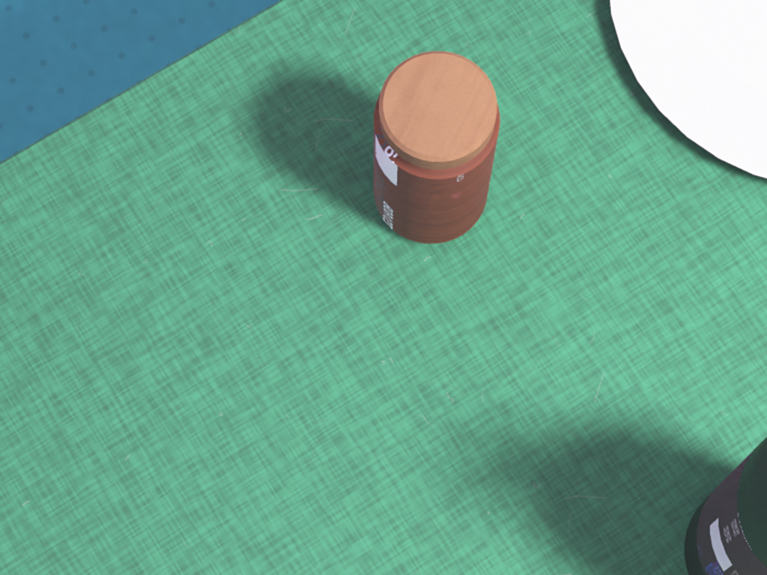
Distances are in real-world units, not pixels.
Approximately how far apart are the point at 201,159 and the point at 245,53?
0.07 meters

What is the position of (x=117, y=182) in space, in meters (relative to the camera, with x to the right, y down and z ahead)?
(-0.143, -0.057, 1.042)

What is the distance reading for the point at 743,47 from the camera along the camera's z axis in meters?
1.06

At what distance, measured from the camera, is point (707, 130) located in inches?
40.71

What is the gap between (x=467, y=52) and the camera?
3.488ft

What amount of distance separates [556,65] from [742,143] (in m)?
0.11

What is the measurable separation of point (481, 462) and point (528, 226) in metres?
0.13

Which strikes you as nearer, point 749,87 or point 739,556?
point 739,556

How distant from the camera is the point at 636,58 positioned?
3.424 ft

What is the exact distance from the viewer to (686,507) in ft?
3.27

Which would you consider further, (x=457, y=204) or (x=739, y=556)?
(x=457, y=204)

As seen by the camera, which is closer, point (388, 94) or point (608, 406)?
point (388, 94)

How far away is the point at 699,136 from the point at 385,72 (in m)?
0.17

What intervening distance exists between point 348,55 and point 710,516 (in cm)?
32.9

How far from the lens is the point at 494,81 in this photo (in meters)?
1.06

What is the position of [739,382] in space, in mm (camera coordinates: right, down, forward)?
(187, 50, 1013)

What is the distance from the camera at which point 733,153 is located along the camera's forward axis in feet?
3.38

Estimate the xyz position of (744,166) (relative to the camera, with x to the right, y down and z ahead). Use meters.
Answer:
(0.191, -0.064, 1.027)

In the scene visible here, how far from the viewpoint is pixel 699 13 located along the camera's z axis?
106.5 centimetres

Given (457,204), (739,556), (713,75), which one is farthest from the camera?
(713,75)

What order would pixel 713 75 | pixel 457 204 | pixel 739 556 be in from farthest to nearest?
1. pixel 713 75
2. pixel 457 204
3. pixel 739 556

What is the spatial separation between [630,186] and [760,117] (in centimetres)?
8.0

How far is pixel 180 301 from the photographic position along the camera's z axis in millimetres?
1024
